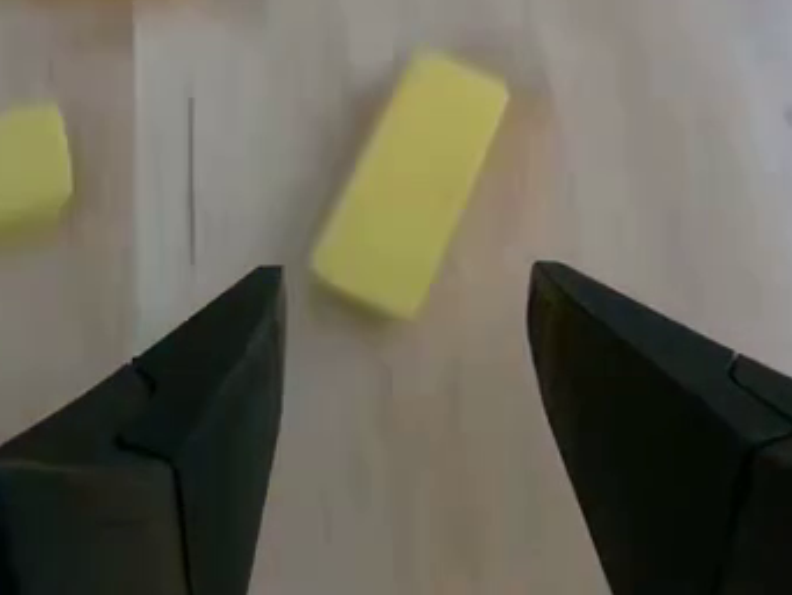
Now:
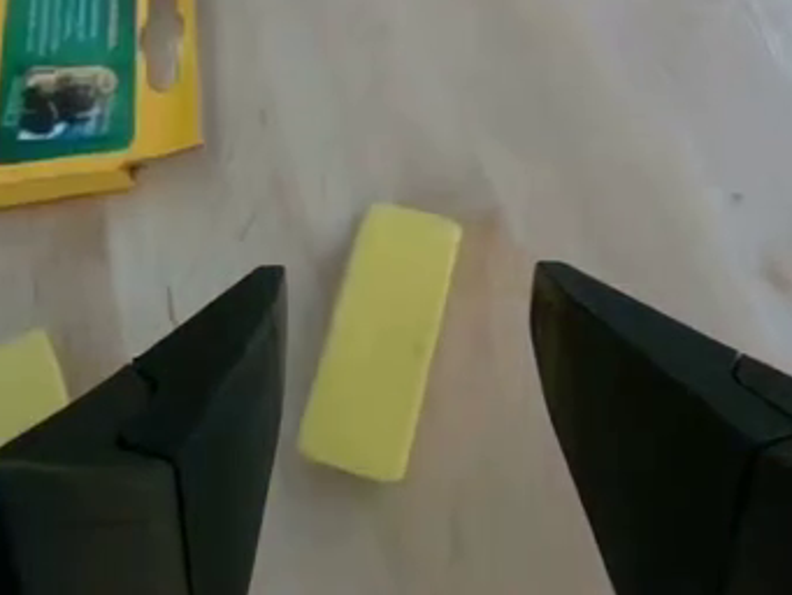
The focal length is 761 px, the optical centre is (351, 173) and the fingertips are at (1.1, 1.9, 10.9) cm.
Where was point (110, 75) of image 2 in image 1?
out of view
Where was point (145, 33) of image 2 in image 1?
out of view
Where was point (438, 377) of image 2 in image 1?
[465, 230]
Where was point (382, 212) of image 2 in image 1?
[427, 63]
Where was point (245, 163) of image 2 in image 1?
out of view
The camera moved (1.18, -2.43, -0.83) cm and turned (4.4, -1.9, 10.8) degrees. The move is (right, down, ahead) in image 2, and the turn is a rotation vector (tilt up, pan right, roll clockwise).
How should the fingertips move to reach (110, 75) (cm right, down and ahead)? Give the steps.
In image 1: out of view, so can't triangulate
Depth ≈ 18.3 cm
Right of the camera = (x − centre x) × depth / focal length = (110 − 351) × 18.3 / 761 = -5.8 cm
Down from the camera = (y − centre y) × depth / focal length = (75 − 173) × 18.3 / 761 = -2.4 cm
From the fingertips = (right, down, depth) − fingertips = (-5.8, -2.4, 18.3) − (1.1, 1.9, 10.9) = (-6.9, -4.3, 7.4) cm
Would closing now pinch that exact spot? no
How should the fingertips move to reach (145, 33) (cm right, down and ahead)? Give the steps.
In image 1: out of view, so can't triangulate
Depth ≈ 18.8 cm
Right of the camera = (x − centre x) × depth / focal length = (145 − 351) × 18.8 / 761 = -5.1 cm
Down from the camera = (y − centre y) × depth / focal length = (33 − 173) × 18.8 / 761 = -3.5 cm
From the fingertips = (right, down, depth) − fingertips = (-5.1, -3.5, 18.8) − (1.1, 1.9, 10.9) = (-6.2, -5.4, 7.9) cm
Would closing now pinch that exact spot? no
